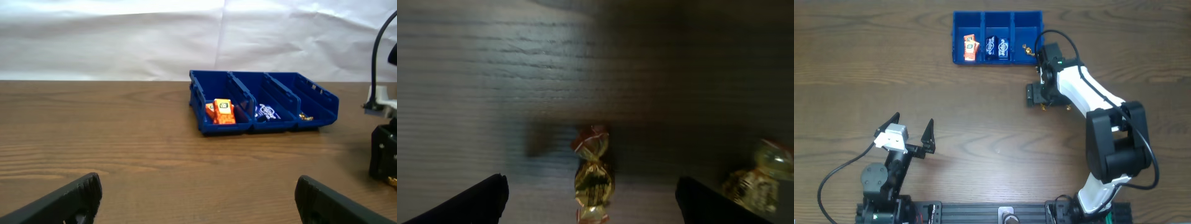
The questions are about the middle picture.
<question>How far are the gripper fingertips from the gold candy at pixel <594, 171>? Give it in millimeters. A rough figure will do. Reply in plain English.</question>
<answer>Around 3 mm, I'd say.</answer>
